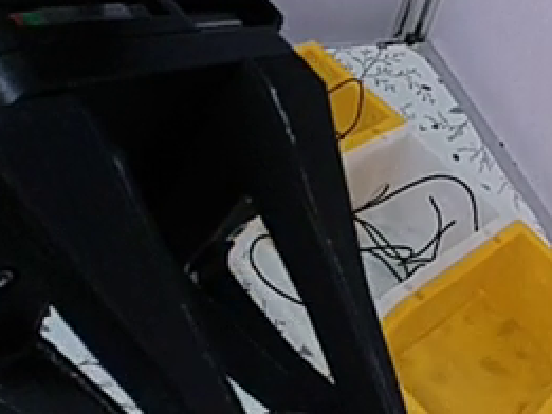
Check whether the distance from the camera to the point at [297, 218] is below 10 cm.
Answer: No.
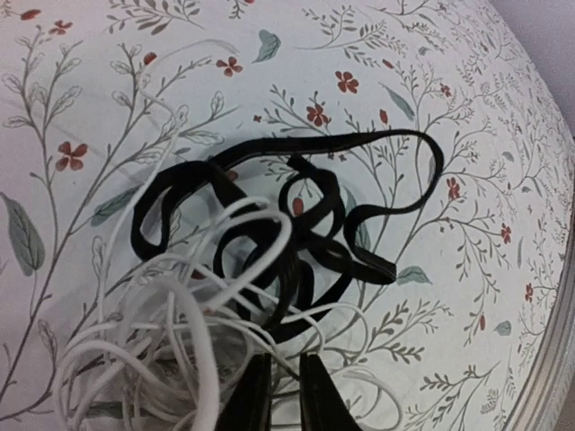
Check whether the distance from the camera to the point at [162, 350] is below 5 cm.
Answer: No.
